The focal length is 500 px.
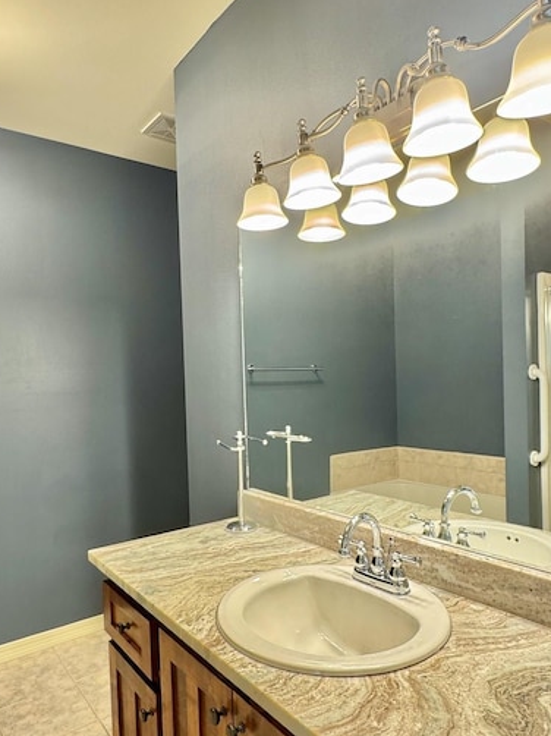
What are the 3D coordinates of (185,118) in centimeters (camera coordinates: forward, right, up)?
(213, -38, 103)

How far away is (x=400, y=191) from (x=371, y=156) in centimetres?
14

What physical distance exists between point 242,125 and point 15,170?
141 cm

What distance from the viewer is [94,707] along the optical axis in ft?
6.52

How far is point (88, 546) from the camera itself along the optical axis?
2671 millimetres

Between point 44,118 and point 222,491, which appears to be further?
point 44,118

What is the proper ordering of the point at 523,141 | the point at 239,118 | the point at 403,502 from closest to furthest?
the point at 523,141
the point at 403,502
the point at 239,118

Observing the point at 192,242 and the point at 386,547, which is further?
the point at 192,242

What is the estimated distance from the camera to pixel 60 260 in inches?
105

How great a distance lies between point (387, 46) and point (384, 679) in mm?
1438

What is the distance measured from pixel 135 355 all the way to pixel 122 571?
186 cm

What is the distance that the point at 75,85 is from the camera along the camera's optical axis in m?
2.20

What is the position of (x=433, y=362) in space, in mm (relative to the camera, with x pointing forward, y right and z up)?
(1241, 385, 7)

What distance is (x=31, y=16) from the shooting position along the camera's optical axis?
1.81m

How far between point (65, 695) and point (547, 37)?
2.71 m

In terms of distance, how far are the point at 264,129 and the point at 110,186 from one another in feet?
4.71

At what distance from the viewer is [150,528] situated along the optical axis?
9.50 ft

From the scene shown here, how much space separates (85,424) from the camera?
8.90ft

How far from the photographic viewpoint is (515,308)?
3.56ft

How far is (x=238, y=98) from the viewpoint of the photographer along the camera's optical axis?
1.85m

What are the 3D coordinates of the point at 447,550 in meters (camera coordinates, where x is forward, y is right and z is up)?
(1.10, 0.38, -0.41)

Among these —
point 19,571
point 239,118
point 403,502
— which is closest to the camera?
point 403,502

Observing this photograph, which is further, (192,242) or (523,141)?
(192,242)
